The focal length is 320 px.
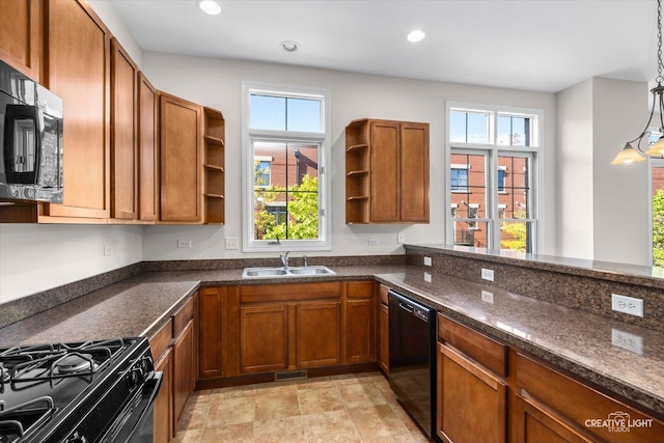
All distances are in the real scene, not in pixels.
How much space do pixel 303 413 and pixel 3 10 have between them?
2.57 metres

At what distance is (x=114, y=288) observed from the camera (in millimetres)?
2293

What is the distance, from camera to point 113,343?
122cm

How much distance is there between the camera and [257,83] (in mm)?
3307

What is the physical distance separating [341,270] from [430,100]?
2.28 m

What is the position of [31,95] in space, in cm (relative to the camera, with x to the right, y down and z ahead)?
(-96, -40, 103)

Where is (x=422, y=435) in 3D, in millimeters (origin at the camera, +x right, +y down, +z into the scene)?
(585, 1377, 2074)

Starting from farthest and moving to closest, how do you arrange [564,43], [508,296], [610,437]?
[564,43] > [508,296] > [610,437]

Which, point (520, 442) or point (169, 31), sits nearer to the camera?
point (520, 442)

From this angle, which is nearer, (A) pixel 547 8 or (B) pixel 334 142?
(A) pixel 547 8

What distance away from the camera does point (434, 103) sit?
3.82 metres

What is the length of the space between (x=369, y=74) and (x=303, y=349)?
2950 millimetres

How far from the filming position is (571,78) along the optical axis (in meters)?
3.75

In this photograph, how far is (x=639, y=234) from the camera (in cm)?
381

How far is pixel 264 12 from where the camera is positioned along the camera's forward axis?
101 inches

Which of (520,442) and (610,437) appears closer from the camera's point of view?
(610,437)

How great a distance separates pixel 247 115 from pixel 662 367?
132 inches

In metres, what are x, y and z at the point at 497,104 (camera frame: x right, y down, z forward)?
(2.06, -1.46, 4.01)

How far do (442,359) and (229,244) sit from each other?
2249mm

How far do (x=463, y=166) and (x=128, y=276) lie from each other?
3.74 m

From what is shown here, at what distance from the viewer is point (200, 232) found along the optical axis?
3.18 metres

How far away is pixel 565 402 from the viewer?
3.57 feet

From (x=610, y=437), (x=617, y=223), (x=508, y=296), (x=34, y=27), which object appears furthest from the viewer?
(x=617, y=223)
